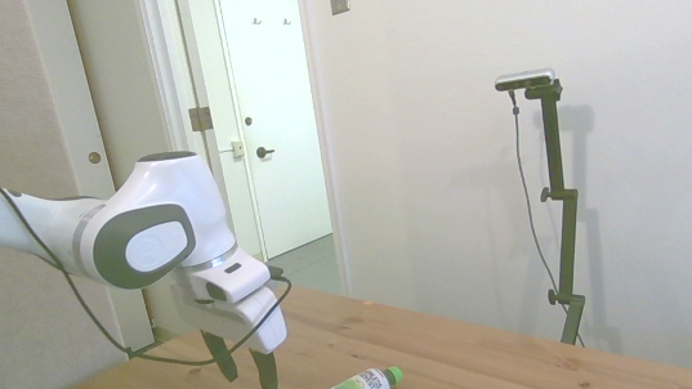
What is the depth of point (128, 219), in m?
0.53
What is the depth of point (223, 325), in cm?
66.9
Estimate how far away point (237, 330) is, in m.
0.65
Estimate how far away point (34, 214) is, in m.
0.56
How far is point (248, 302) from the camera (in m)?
0.61
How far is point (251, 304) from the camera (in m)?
0.61
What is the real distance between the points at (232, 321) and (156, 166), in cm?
21.4
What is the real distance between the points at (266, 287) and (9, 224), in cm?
28.2
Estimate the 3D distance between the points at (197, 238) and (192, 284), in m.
0.07
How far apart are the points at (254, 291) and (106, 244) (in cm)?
17.6
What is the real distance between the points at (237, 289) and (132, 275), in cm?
11.6
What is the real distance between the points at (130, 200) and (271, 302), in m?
0.20
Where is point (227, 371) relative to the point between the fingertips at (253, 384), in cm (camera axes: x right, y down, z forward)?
-4.1, -1.5, 1.2
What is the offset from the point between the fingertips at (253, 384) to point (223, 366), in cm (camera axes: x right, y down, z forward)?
-4.6, -2.3, 1.0
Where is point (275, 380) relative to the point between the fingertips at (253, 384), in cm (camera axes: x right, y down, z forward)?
3.8, -1.6, -3.6
